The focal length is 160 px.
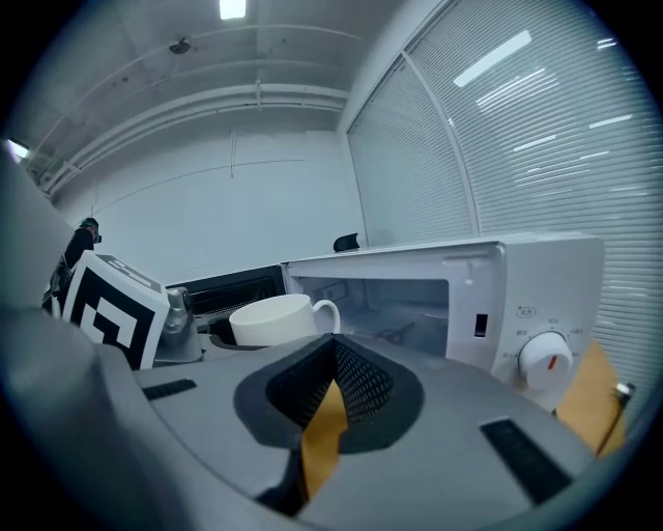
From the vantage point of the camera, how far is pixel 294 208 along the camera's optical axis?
1744 millimetres

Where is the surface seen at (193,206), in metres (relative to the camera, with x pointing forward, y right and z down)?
(1.382, -1.604, -0.628)

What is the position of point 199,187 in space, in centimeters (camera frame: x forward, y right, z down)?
(139.7, -156.8, -87.3)

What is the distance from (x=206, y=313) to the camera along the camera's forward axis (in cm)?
24.0

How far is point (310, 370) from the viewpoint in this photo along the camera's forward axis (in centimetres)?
7.9

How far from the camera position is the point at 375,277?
0.184m

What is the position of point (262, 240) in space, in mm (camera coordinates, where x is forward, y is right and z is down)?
(1637, -784, -240)

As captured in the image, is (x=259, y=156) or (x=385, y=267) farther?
(x=259, y=156)

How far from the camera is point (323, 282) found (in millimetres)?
433

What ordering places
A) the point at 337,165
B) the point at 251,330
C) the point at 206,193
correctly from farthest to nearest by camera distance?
1. the point at 337,165
2. the point at 206,193
3. the point at 251,330

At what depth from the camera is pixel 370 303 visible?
0.526 m

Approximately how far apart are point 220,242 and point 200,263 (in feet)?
1.092

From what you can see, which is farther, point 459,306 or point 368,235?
point 368,235

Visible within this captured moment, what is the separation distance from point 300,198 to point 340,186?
0.541m

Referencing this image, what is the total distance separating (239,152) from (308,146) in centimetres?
88.1

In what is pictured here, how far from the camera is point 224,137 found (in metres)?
1.455

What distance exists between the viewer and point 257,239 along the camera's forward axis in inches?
63.78

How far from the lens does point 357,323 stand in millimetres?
428

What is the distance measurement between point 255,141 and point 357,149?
51.38 inches

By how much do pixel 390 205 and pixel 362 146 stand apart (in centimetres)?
78.5

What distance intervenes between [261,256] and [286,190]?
0.827m

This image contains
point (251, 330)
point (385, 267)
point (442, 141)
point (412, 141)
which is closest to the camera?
point (251, 330)
